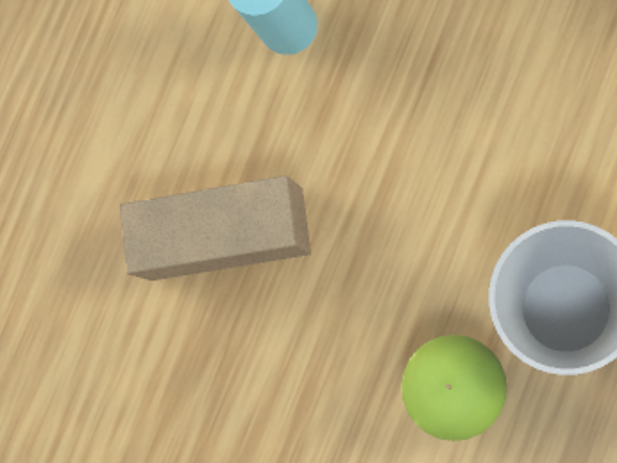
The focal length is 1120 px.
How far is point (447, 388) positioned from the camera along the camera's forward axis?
600 mm

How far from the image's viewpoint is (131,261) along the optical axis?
2.218 ft

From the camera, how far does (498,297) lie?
1.956 ft

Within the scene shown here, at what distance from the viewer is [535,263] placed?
2.089 ft

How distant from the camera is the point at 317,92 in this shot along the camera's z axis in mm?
711

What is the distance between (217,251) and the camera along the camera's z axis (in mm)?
665
